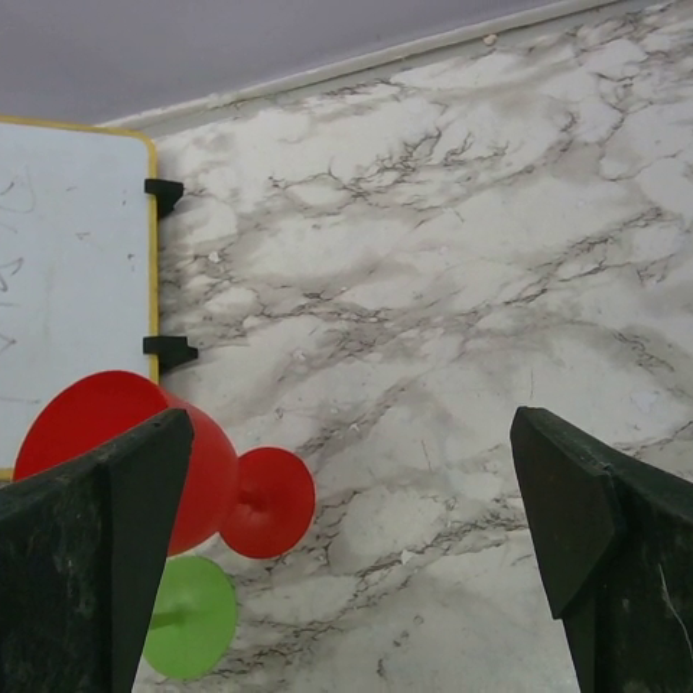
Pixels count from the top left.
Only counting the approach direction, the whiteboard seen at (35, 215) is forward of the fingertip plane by 27.9 centimeters.
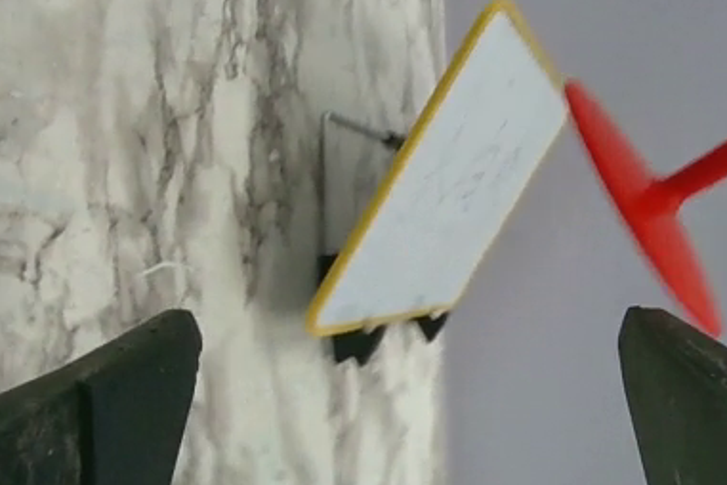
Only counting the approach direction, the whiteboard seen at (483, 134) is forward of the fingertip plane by 27.3 centimeters.
